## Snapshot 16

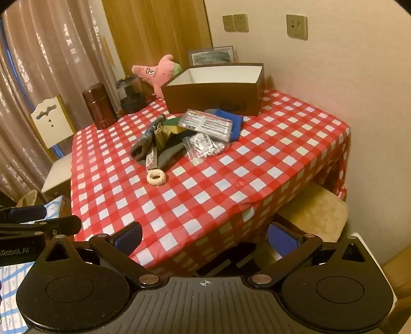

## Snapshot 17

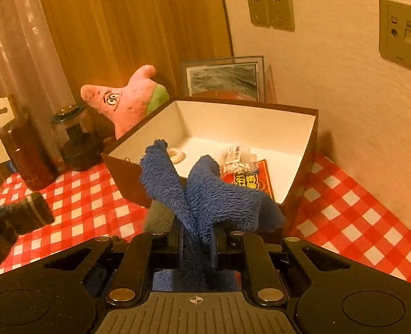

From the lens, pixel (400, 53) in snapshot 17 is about 24.1cm away.
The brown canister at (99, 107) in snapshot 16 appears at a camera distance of 67.2cm.
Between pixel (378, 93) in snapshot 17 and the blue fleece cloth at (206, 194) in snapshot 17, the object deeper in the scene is pixel (378, 93) in snapshot 17.
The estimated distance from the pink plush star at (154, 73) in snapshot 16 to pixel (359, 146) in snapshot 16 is 87.6cm.
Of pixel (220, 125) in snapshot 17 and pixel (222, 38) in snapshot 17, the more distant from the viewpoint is pixel (222, 38) in snapshot 17.
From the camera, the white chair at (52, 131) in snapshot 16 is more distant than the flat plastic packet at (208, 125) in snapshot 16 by 66.1cm.
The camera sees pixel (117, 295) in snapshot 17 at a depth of 5.6cm.
